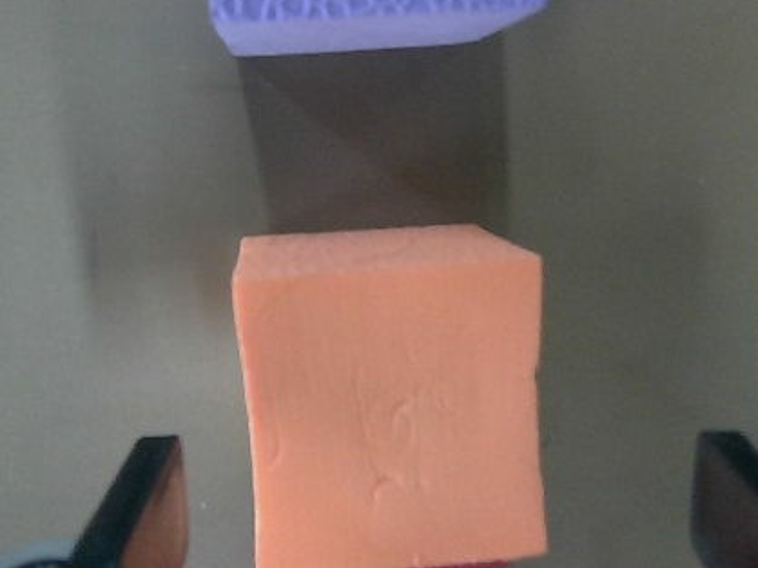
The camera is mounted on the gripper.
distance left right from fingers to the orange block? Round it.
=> left by 1 cm
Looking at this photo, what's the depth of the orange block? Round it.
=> 16 cm
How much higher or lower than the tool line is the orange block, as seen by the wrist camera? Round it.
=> up by 2 cm
